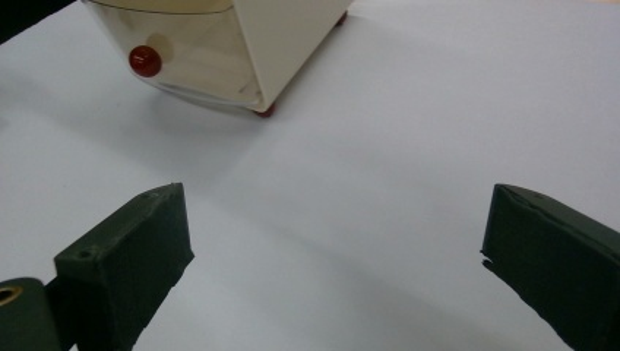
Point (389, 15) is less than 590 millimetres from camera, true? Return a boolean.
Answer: True
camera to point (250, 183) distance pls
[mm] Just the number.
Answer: 193
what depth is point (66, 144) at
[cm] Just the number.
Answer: 24
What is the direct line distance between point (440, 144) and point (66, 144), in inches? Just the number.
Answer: 11
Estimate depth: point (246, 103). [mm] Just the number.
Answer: 213
